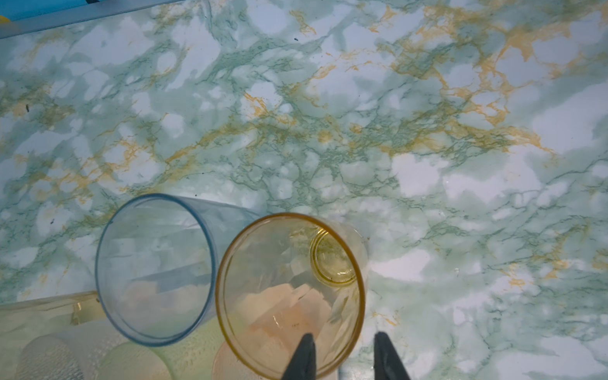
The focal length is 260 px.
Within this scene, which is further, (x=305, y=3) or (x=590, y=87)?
(x=305, y=3)

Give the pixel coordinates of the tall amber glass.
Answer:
(272,279)

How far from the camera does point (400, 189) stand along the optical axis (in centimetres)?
25.3

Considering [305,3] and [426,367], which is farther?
[305,3]

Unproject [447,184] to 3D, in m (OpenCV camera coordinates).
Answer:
(0.141, -0.005, 0.238)

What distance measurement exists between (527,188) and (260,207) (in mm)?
269

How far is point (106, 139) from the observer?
383mm

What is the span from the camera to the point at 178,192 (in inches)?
13.41

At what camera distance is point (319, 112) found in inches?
11.32

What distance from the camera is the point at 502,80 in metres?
0.228

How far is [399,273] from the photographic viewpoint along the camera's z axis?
0.248 meters

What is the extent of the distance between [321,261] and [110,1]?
448 millimetres

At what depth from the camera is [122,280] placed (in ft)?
0.613

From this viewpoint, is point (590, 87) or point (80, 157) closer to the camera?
point (590, 87)

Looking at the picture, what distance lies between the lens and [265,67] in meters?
0.313

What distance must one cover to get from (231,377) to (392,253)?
0.169m

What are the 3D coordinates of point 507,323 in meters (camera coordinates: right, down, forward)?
(0.187, 0.116, 0.212)

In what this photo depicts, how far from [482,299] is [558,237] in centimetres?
8.6
